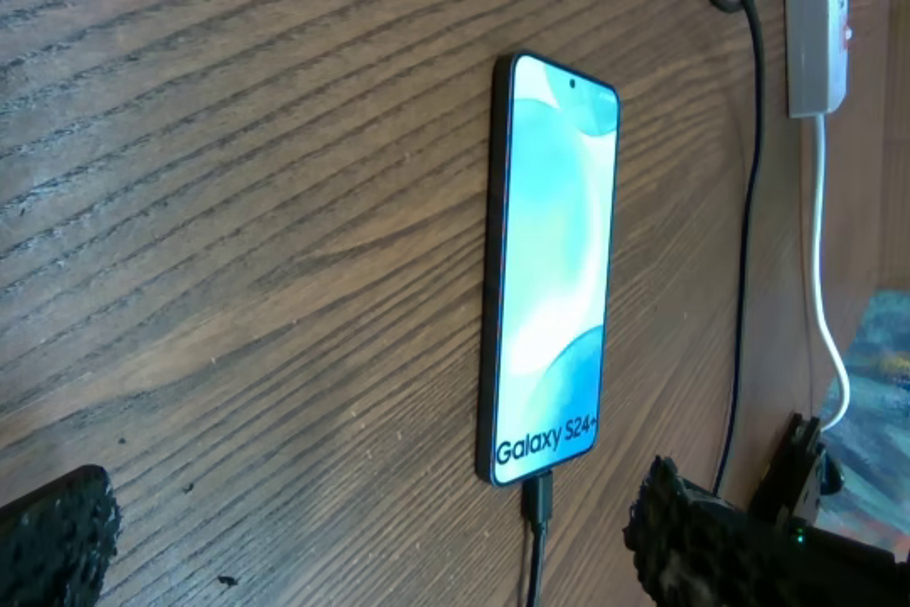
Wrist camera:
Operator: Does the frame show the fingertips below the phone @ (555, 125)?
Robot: yes
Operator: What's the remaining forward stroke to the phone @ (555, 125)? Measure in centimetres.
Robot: 14.1 centimetres
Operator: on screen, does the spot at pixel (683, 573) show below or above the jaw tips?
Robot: below
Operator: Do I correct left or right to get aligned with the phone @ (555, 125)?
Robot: right
